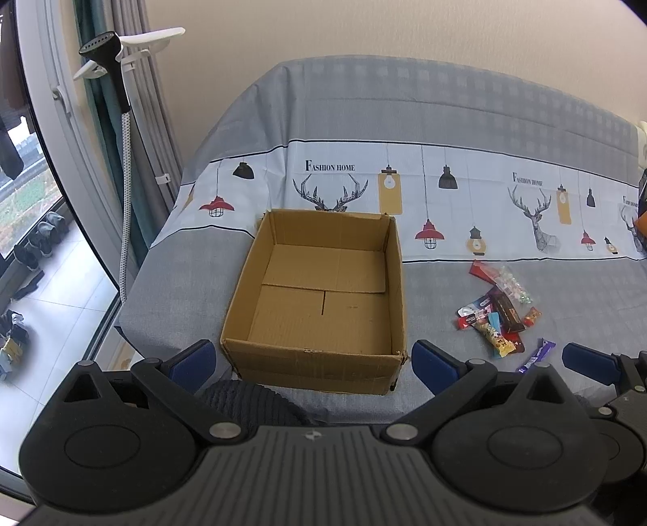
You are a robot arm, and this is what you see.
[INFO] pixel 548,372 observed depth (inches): 3
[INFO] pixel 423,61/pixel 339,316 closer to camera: pixel 339,316
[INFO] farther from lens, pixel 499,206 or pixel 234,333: pixel 499,206
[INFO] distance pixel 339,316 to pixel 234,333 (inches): 8
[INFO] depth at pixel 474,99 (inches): 27
